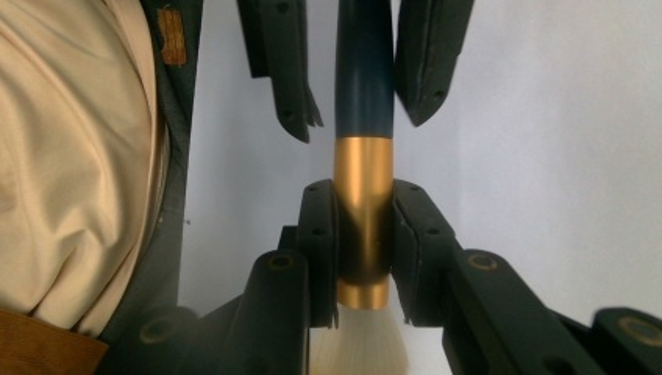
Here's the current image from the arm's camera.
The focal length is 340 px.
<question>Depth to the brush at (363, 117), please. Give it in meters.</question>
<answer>0.08 m from the camera.</answer>
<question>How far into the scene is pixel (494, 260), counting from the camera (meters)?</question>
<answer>It's 0.06 m away.</answer>
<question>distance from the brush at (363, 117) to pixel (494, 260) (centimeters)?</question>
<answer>About 4 cm.</answer>
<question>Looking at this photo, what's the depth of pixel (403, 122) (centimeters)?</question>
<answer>15 cm, roughly.</answer>
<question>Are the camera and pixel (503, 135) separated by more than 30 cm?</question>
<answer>No</answer>
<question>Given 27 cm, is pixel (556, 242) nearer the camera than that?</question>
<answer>Yes</answer>
